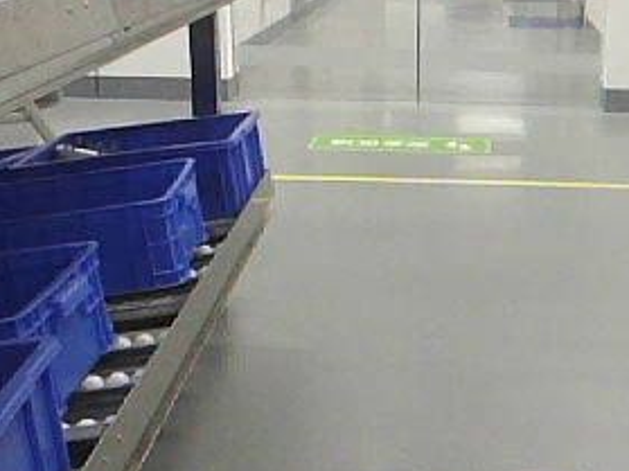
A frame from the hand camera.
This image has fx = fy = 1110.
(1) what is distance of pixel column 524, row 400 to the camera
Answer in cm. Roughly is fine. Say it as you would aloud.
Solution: two hundred twenty-seven centimetres
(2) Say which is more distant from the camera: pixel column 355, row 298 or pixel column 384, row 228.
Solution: pixel column 384, row 228
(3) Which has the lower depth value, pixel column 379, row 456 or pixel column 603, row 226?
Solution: pixel column 379, row 456
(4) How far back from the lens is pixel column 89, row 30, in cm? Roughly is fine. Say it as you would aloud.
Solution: one hundred thirty-three centimetres
